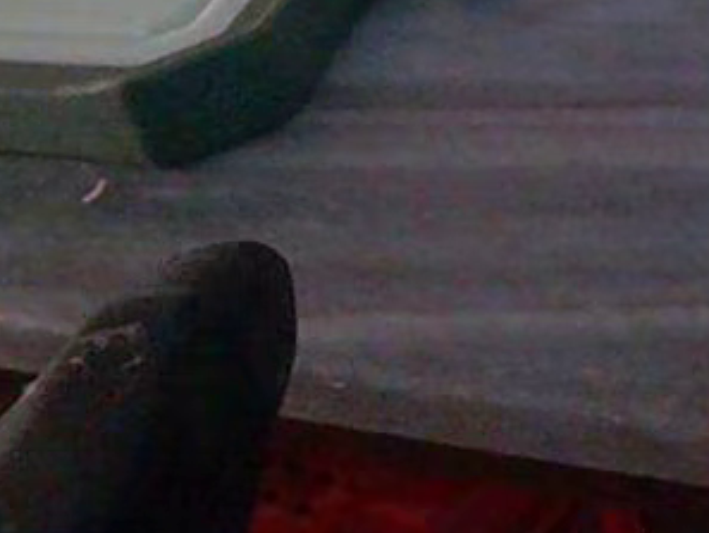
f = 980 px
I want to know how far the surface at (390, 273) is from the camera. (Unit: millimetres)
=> 169 mm
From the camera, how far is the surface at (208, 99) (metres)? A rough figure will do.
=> 0.20 m
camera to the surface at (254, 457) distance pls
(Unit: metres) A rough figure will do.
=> 0.09 m
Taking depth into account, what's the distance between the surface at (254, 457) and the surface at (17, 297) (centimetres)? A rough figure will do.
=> 11 cm
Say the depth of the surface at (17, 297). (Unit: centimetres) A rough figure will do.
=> 19 cm
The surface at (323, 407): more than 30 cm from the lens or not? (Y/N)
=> N
